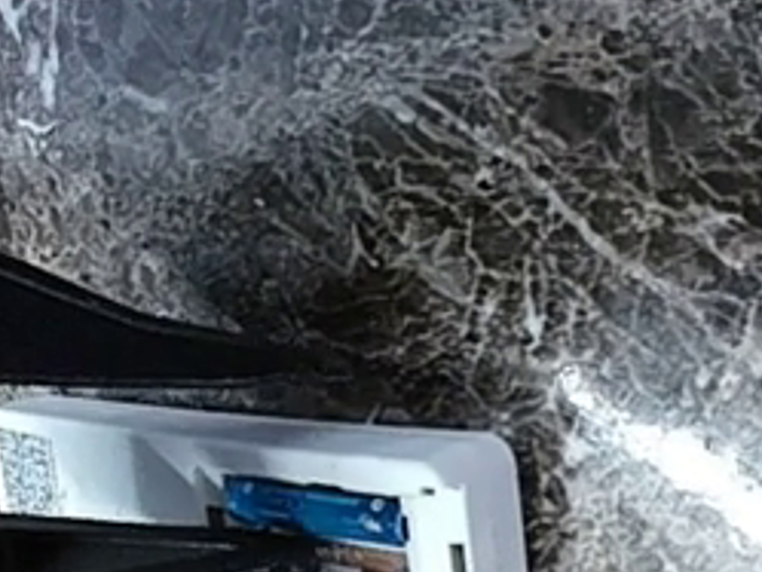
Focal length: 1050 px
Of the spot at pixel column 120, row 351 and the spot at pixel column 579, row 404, the spot at pixel column 120, row 351 is higher.
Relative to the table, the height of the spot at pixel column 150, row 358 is 4.4 centimeters.
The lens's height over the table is 13.7 centimeters.
